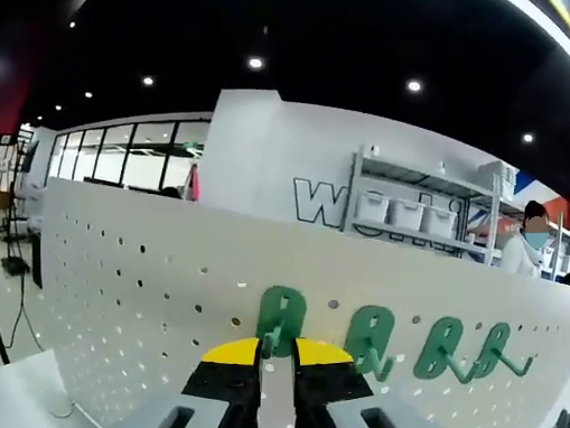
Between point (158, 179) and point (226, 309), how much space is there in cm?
393.2

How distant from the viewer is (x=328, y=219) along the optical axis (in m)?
2.485

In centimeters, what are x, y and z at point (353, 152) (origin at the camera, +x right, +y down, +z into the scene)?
(75.3, -67.8, 248.4)

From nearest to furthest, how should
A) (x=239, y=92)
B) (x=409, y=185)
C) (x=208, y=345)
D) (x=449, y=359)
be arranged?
1. (x=449, y=359)
2. (x=208, y=345)
3. (x=409, y=185)
4. (x=239, y=92)

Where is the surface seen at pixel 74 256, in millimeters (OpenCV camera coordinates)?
(-207, 37, 161)

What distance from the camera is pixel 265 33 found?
6.423 feet

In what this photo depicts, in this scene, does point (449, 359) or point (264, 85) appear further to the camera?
point (264, 85)

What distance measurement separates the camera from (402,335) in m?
0.110

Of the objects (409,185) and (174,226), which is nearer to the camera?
(174,226)

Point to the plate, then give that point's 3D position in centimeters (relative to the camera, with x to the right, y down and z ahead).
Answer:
(139, 309), at (-10.8, 7.0, 14.2)

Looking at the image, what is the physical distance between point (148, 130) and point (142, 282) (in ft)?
14.582

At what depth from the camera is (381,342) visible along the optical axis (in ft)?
0.367

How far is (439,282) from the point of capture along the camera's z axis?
10.8 centimetres

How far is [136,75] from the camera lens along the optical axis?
2650mm

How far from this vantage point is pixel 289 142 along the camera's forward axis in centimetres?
257.7

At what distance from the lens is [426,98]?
7.144 feet

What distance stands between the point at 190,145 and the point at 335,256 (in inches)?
147.78

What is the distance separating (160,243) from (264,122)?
8.541 ft
